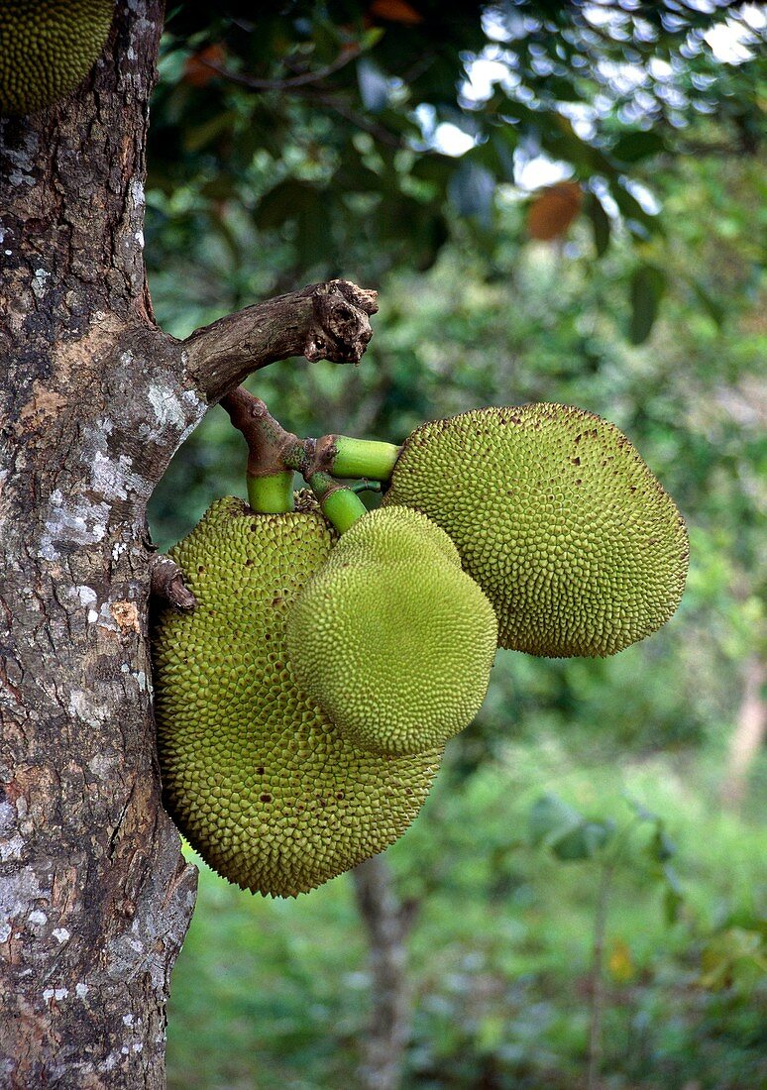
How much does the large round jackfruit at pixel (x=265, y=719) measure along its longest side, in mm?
Roughly 356 millimetres
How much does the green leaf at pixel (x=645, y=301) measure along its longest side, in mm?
Roughly 114 millimetres
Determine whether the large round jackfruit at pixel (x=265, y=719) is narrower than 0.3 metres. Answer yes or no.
Yes
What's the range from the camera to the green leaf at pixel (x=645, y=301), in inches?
Roughly 84.7 inches
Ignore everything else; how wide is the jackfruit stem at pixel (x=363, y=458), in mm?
Roughly 36 millimetres
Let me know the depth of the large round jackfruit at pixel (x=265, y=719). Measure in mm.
Roughly 1369 millimetres
